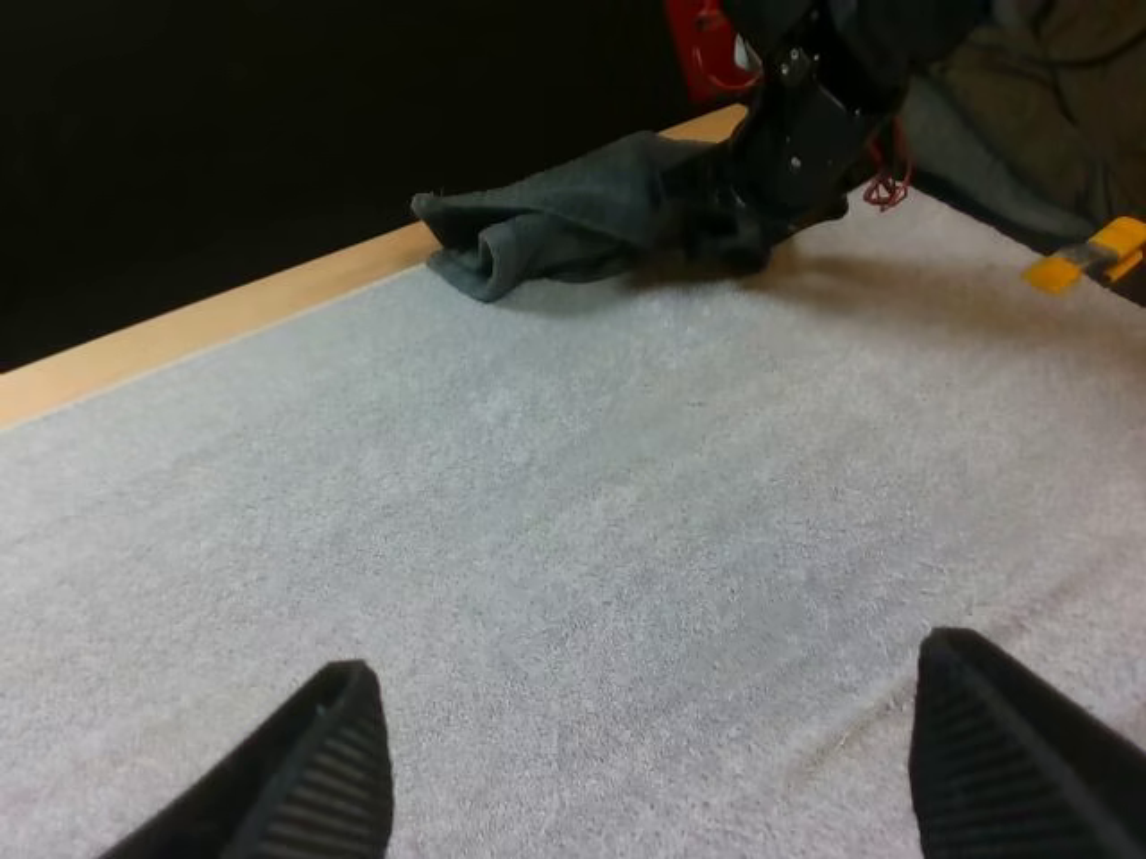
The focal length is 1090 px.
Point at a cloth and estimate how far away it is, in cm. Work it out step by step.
Location: (582, 219)
Endpoints: (581, 158), (596, 277)
Apparent span = sqrt((596 - 581)^2 + (277 - 158)^2) = 120 px
Real span ≈ 7.7 cm
Depth = focal length * real span / apparent span = 1090 * 7.7 / 120 = 69.9 cm
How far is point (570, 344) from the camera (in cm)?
67.6
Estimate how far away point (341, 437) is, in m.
0.61
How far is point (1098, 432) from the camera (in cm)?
62.7
